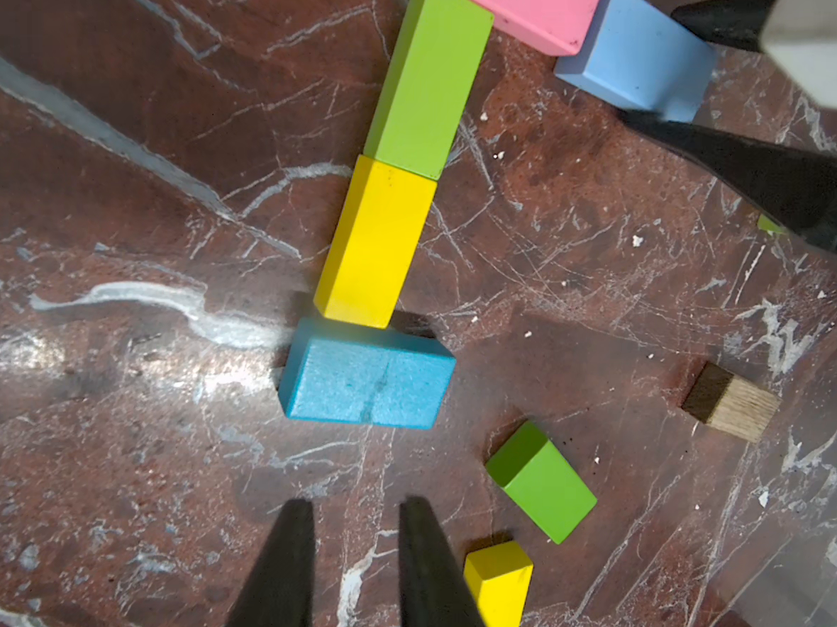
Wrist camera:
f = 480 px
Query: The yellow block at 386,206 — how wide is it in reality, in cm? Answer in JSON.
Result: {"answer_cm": 2.7}
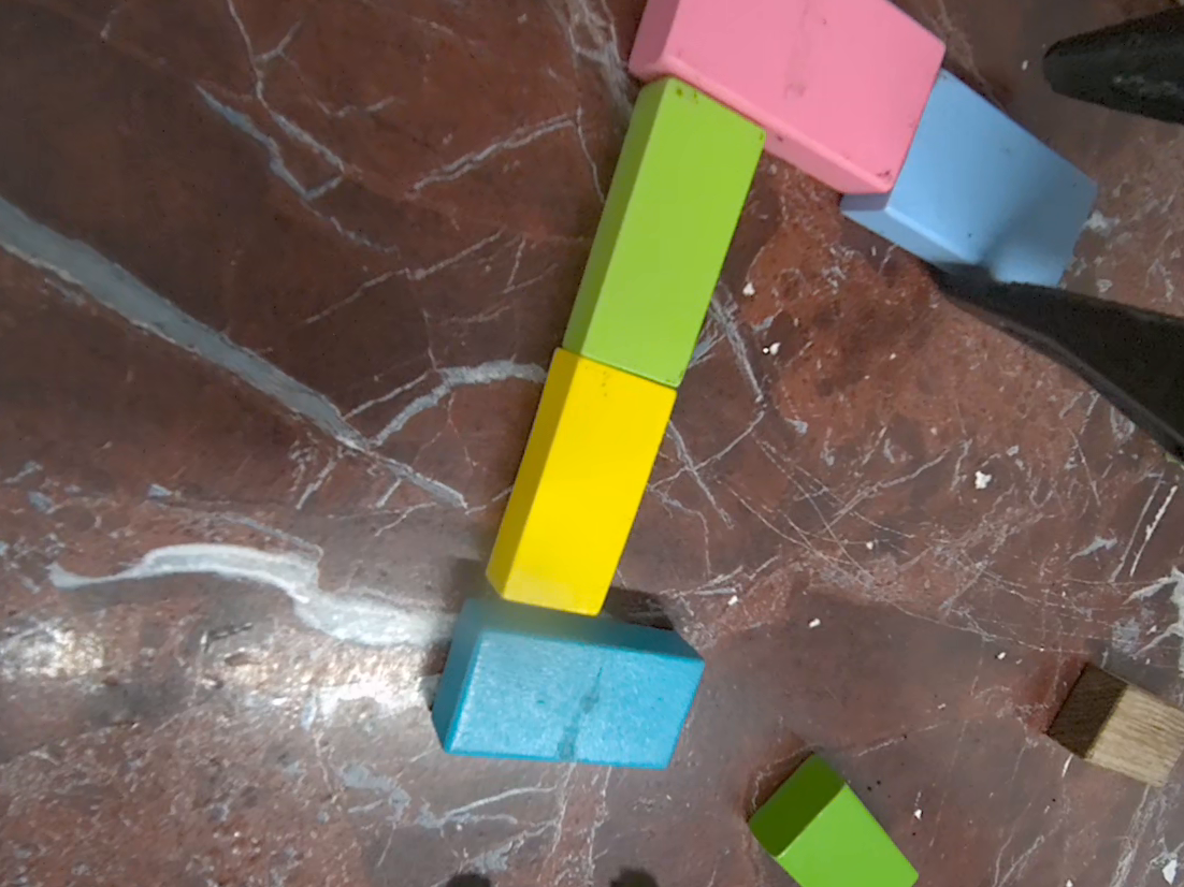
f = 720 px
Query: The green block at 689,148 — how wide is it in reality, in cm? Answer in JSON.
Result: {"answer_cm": 2.6}
